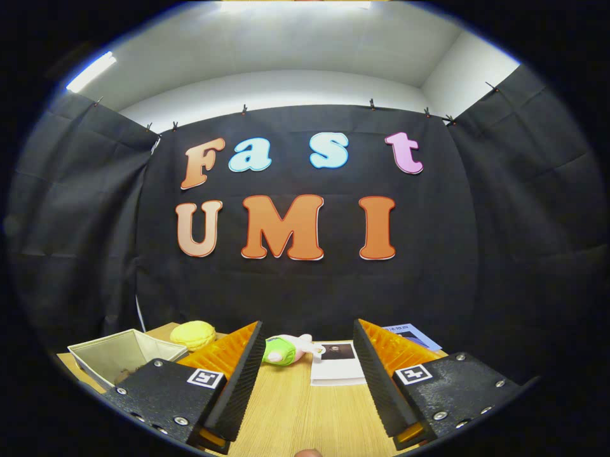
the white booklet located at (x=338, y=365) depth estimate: 44.7 centimeters
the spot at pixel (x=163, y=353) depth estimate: 28.7 centimeters
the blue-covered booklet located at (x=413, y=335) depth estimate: 49.7 centimeters
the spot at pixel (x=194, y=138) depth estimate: 110.9 centimeters
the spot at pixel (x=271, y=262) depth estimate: 87.0 centimeters
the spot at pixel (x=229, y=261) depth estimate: 88.7 centimeters
